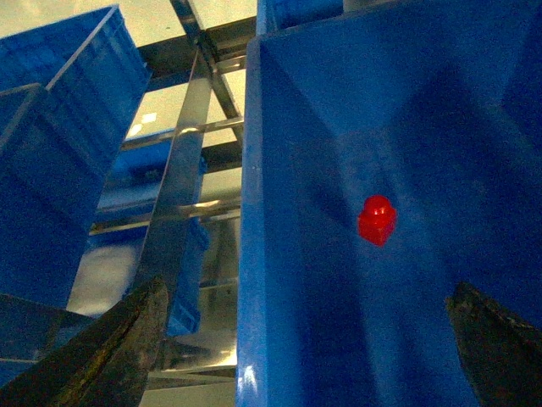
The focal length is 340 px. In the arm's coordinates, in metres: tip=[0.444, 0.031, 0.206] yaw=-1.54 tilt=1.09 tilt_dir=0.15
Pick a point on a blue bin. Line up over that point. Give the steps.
Blue bin: at (254, 253)
Where the gripper would land: (352, 376)
Error right in the image: about -0.050 m
Error up in the image: about 0.060 m
Image right, in the arm's axes = (cos(yaw), sin(yaw)) = (cos(-1.54), sin(-1.54)) = (0.031, -1.000)
Image up, in the arm's axes = (-sin(yaw), cos(yaw)) = (1.000, 0.031)
Move = error right * image right + error up * image up = -0.050 * (0.031, -1.000) + 0.060 * (1.000, 0.031) = (0.058, 0.052) m
Target = tip + move = (0.444, 0.031) + (0.058, 0.052) = (0.502, 0.083) m
Distance to move = sqrt(0.058^2 + 0.052^2) = 0.078 m
Lined up already (within 0.02 m)? 0.078 >= 0.02, so no
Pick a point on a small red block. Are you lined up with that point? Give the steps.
Small red block: at (376, 219)
Where the gripper would land: (352, 376)
Error right in the image: about 0.041 m
Error up in the image: about 0.151 m
Image right, in the arm's axes = (cos(yaw), sin(yaw)) = (cos(-1.54), sin(-1.54)) = (0.031, -1.000)
Image up, in the arm's axes = (-sin(yaw), cos(yaw)) = (1.000, 0.031)
Move = error right * image right + error up * image up = 0.041 * (0.031, -1.000) + 0.151 * (1.000, 0.031) = (0.152, -0.036) m
Target = tip + move = (0.444, 0.031) + (0.152, -0.036) = (0.596, -0.005) m
Distance to move = sqrt(0.152^2 + (-0.036)^2) = 0.156 m
Lined up (within 0.02 m)? 0.156 >= 0.02, so no
